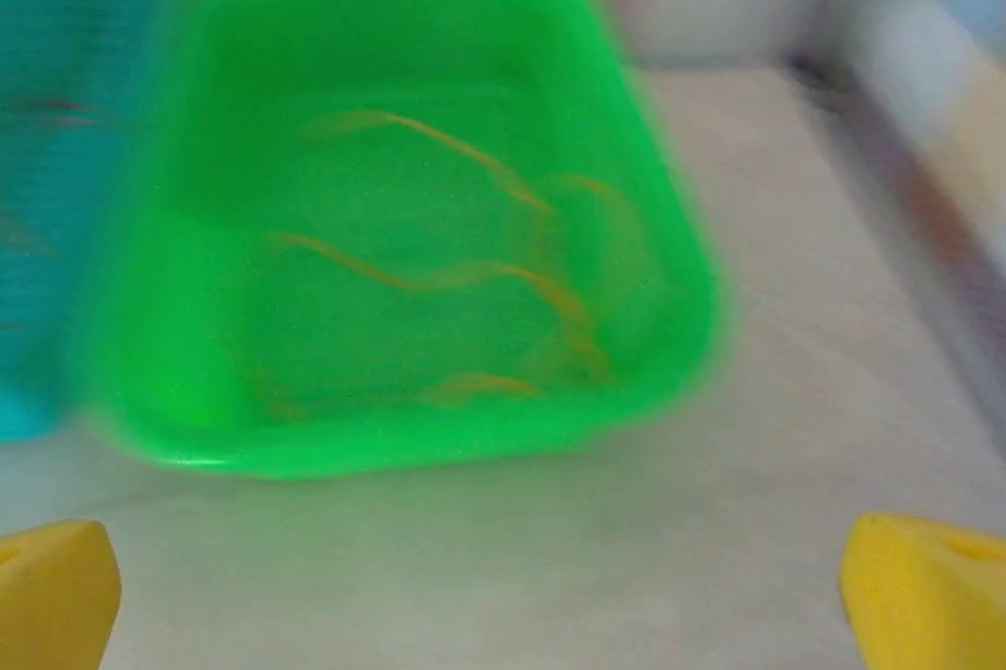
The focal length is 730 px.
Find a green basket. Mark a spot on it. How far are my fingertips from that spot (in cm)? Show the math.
Where the fingertips would meet: at (475, 556), depth: about 9.3 cm
Green basket: at (408, 244), depth: about 44.4 cm
Forward = object depth - fingertip depth = 44.4 - 9.3 = 35.1 cm
Right of the fingertips: about -3.5 cm
Down from the fingertips: about -5.9 cm
Distance = sqrt(forward^2 + right^2 + down^2) = sqrt(35.1^2 + (-3.5)^2 + (-5.9)^2) = 35.8 cm
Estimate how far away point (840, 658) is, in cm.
29.9
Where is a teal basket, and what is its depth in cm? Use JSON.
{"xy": [11, 59], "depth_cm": 53.4}
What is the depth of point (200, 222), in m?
0.386
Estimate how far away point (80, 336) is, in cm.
28.7
